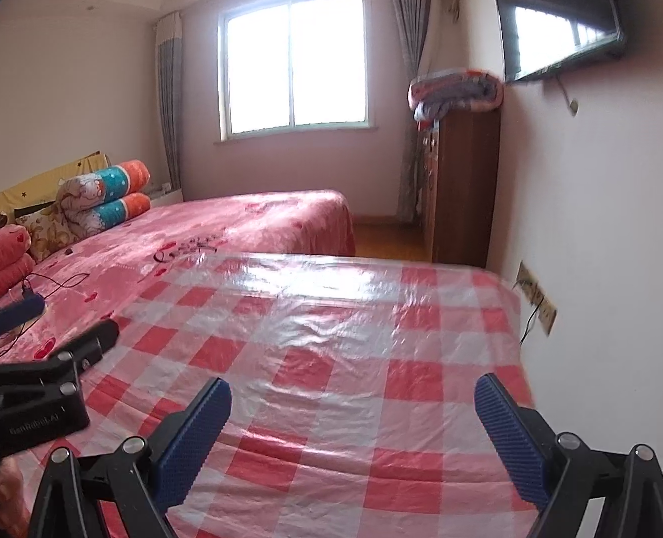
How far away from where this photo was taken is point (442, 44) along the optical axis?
1888 millimetres

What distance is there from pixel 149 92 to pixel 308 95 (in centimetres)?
175.4

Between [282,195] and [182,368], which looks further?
[282,195]

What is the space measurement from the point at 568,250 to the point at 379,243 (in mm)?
1640

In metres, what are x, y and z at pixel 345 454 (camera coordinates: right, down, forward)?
(0.009, 0.148, 0.213)

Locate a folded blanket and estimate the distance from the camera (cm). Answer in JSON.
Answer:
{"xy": [453, 91], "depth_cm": 115.3}

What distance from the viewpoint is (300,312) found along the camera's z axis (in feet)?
1.327

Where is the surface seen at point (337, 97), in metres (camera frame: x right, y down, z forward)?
(0.028, -1.527, 2.433)

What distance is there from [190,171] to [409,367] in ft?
10.495

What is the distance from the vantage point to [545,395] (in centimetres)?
69.2

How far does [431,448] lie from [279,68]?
3051mm

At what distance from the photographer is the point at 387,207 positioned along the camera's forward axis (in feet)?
8.667

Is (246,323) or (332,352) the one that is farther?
(246,323)

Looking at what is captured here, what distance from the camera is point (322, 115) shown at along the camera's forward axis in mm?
2540

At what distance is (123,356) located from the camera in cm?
33.6

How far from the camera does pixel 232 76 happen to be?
8.232 feet

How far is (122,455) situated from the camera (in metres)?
0.058

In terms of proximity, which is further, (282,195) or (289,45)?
(289,45)
